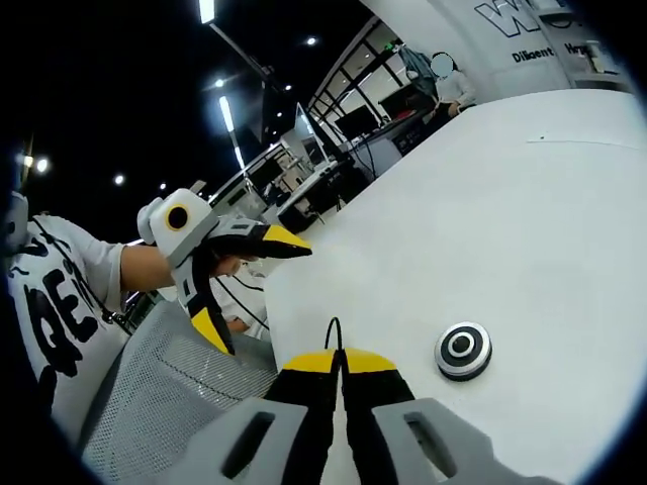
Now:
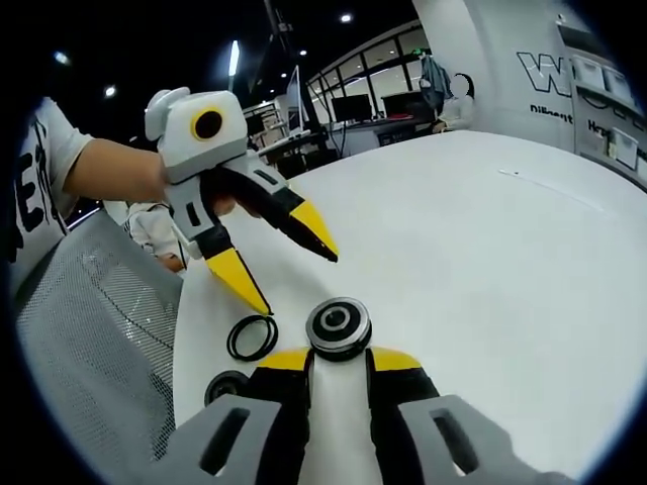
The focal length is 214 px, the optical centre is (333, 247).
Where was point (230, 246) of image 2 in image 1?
moved
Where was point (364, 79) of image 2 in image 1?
[354, 91]
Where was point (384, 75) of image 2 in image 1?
[371, 80]
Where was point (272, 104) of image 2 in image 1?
[280, 145]
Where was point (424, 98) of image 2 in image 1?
[417, 88]
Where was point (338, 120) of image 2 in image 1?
[349, 139]
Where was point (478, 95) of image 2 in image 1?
[464, 66]
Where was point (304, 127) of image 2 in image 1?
[329, 158]
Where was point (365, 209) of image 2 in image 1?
[430, 225]
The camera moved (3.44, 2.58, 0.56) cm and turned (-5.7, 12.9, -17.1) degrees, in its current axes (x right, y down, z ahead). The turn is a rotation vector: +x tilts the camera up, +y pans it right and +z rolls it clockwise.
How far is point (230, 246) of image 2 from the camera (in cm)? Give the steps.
Match in image 1: it moved, so can't triangulate
Depth ≈ 12.5 cm
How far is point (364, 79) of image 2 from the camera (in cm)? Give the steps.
Match in image 1: (354, 91)
Lens distortion: too large to triangulate
Depth ≈ 313.8 cm
